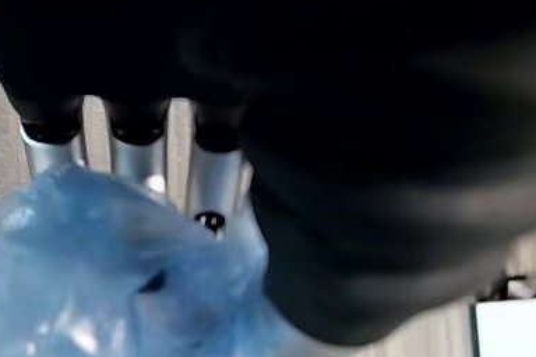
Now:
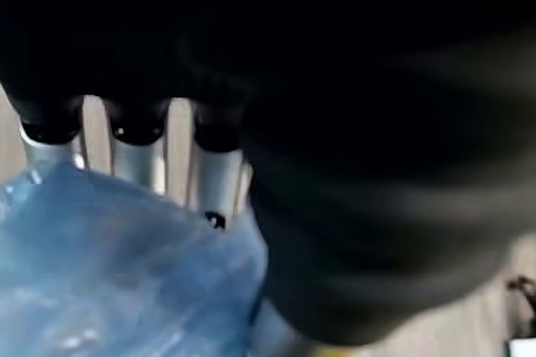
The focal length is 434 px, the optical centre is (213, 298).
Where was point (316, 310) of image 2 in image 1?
on the gripper
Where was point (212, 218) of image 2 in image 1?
on the gripper
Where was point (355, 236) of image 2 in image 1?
on the gripper
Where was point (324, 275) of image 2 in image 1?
on the gripper
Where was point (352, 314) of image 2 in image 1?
on the gripper
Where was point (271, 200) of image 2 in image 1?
on the gripper
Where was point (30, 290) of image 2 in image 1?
hidden
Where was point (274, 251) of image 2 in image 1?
on the gripper
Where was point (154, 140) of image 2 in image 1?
on the gripper
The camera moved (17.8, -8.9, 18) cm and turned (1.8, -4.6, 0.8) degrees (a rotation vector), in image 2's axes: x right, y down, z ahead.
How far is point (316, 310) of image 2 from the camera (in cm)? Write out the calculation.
Match in image 1: it moves with the camera, so can't triangulate
Estimated depth: about 8.0 cm
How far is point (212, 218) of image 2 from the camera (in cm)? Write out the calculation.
Match in image 1: it moves with the camera, so can't triangulate
Estimated depth: about 13.5 cm
